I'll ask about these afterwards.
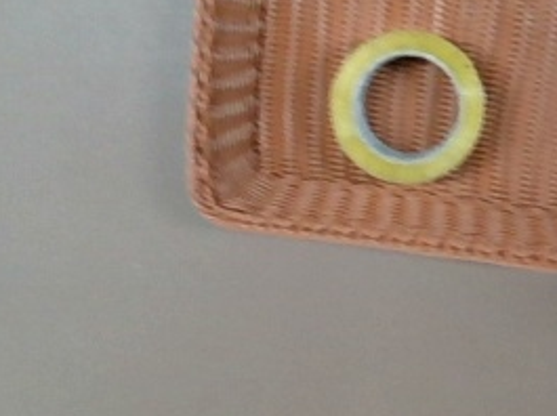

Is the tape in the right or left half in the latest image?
Right.
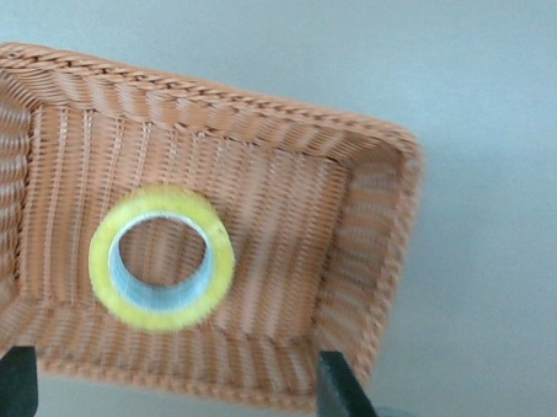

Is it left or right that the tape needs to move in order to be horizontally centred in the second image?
Right.
